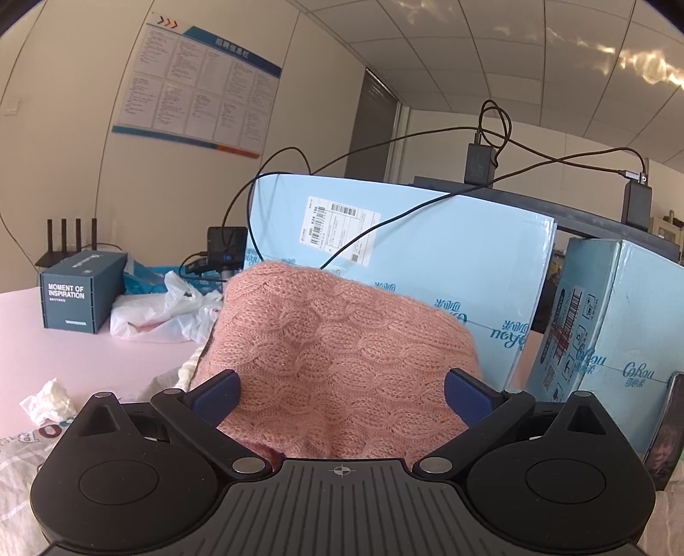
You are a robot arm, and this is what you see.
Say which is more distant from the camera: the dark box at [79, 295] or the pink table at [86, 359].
The dark box.
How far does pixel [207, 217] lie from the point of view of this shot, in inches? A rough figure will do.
80 inches.
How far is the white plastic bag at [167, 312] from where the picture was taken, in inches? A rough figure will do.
18 inches.
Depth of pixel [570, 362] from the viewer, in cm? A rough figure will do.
31 centimetres.
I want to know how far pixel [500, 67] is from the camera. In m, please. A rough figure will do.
2.16 metres.
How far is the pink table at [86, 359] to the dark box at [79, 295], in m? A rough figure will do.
0.12 metres.
